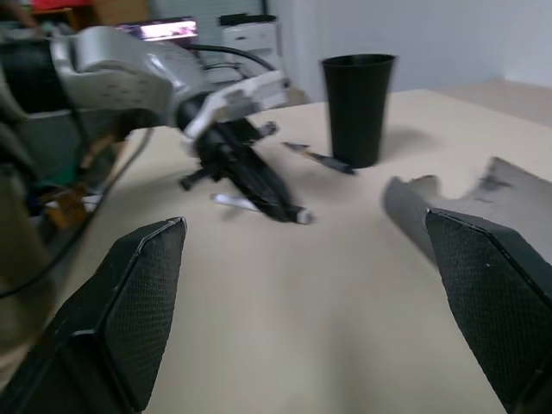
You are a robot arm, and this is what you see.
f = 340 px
Query: distance camera the spot at (218, 170)
Reply in plain English.
Result: It's roughly 31.4 centimetres from the lens.
Query: Which sits closer to the camera, the spot at (82, 75) or the spot at (517, 331), in this frame? Reply in plain English.
Result: Should be the spot at (517, 331).
Query: Give the 3D distance separating the spot at (499, 341) and the spot at (517, 331). Reply in plain English.
Result: roughly 0.6 centimetres
Query: Which lies at a shorter distance from the camera: the spot at (329, 343) or the spot at (499, 341)? Reply in plain English.
Result: The spot at (499, 341) is nearer the lens.
Query: what's the real distance the spot at (218, 170) to the spot at (62, 45)
Reply in plain English.
Result: Around 16.8 centimetres.
